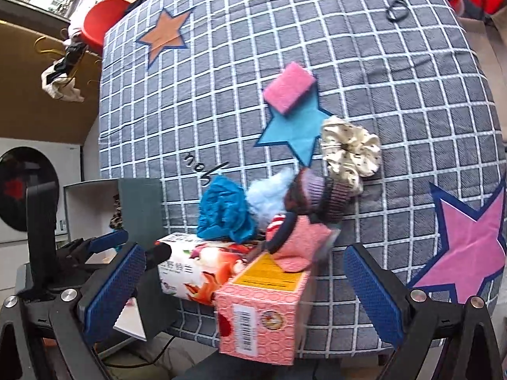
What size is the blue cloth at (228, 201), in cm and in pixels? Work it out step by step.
Physical span ~ 7.8 cm
Opposite edges: (225, 238), (230, 180)
Span in pixels = sqrt((230 - 225)**2 + (238 - 180)**2) = 58 px
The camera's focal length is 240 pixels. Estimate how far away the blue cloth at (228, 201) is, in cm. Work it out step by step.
Depth = focal length * physical span / span in pixels = 240 * 7.8 / 58 = 32.3 cm
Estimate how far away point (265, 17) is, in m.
0.34
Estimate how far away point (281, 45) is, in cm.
32.7
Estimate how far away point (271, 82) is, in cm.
33.4
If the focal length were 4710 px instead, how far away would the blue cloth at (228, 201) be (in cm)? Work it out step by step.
Depth = focal length * physical span / span in pixels = 4710 * 7.8 / 58 = 633.4 cm
